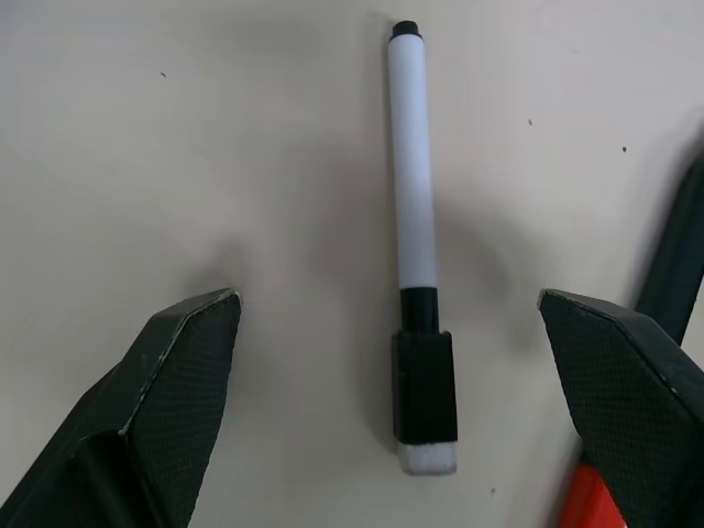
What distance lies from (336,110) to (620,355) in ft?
0.272

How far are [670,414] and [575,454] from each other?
0.166ft

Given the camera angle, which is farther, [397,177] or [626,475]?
[397,177]

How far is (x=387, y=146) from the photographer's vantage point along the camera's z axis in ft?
0.362

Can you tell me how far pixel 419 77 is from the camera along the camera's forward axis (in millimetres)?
109

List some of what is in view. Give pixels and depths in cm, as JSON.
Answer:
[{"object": "white marker", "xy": [417, 215], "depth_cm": 10.3}]

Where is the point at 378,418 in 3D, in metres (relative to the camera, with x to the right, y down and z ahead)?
(0.006, 0.036, 0.101)

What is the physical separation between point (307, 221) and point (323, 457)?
0.054 m

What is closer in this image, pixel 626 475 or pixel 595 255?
pixel 626 475

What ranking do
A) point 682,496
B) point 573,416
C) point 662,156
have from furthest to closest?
point 662,156, point 573,416, point 682,496

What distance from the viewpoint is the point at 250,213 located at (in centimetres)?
10.5

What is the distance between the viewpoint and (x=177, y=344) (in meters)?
0.069

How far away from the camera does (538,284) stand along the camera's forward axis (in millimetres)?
108

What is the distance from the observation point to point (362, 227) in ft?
0.351

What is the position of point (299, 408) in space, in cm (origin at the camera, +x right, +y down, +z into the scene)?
(-1.2, 3.2, 9.7)

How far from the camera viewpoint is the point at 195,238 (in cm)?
10.3

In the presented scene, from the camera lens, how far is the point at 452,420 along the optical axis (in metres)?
0.093

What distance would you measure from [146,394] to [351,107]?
8.3 centimetres
